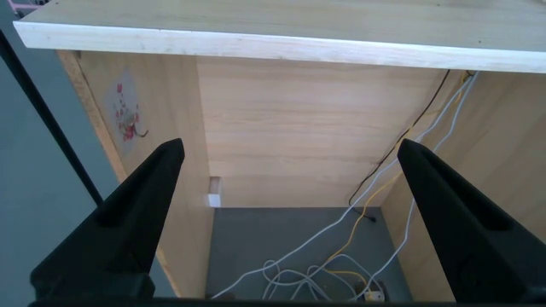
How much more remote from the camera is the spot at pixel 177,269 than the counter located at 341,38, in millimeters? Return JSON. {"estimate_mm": 371}
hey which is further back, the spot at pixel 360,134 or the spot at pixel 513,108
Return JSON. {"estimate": "spot at pixel 360,134"}
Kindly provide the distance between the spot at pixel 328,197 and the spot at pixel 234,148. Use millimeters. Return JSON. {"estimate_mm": 479}
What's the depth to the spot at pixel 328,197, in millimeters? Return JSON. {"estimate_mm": 1188}
